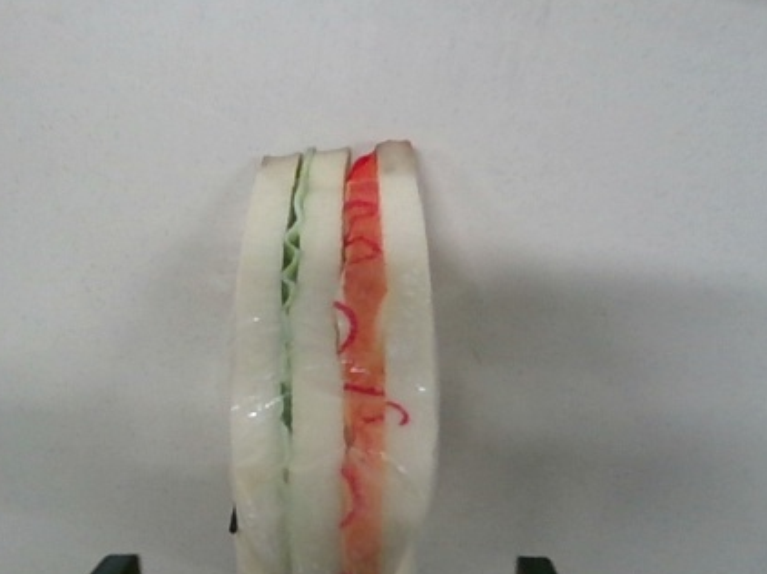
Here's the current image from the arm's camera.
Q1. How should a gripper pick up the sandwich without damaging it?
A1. Grip it gently from both sides so that it isn't squashed.

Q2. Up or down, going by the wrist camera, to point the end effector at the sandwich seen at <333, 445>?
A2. up

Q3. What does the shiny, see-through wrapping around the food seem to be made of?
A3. Clear plastic film

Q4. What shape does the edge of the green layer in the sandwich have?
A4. Wavy, like a ruffle

